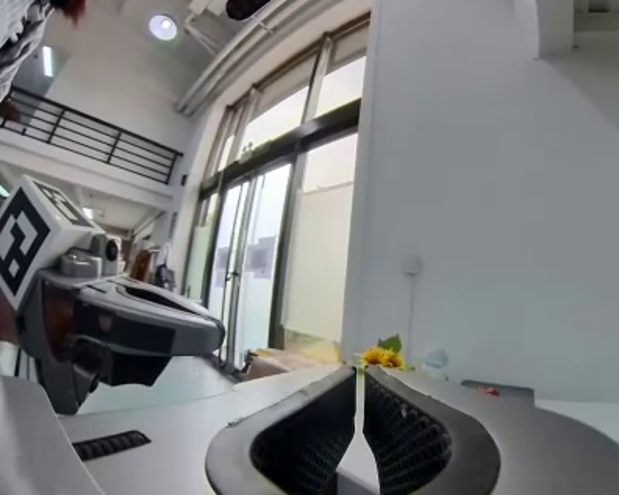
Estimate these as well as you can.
[INFO] range to the point at (299, 85): 2.95 m.
[INFO] range to the point at (358, 195): 1.32 m.
[INFO] range to the point at (296, 255): 2.12 m.
[INFO] range to the point at (430, 263): 0.97 m.
[INFO] range to the point at (466, 208): 0.89 m.
